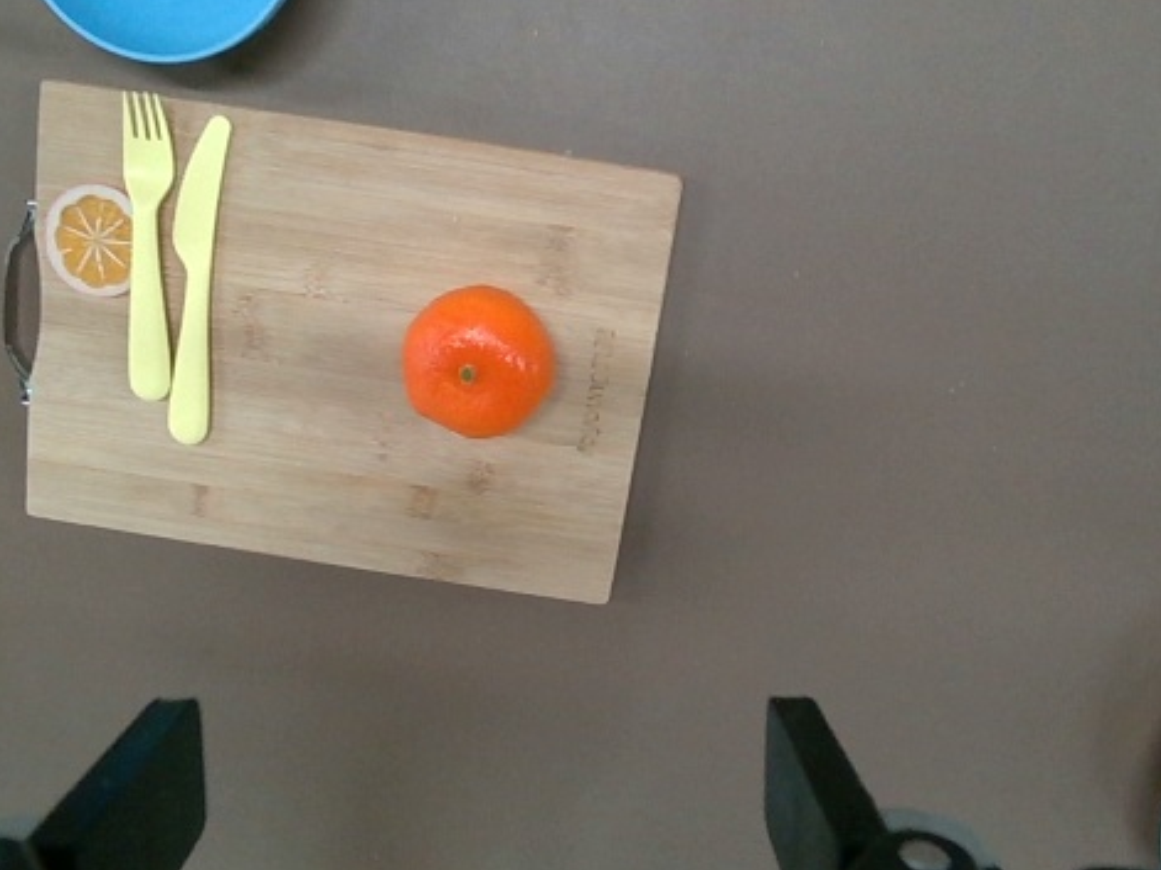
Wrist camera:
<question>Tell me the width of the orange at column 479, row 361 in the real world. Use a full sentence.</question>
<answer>To grasp the orange at column 479, row 361, the gripper must open about 7.3 cm.</answer>
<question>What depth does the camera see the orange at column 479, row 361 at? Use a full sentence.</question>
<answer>The estimated depth of the orange at column 479, row 361 from the camera is 44.2 cm.</answer>
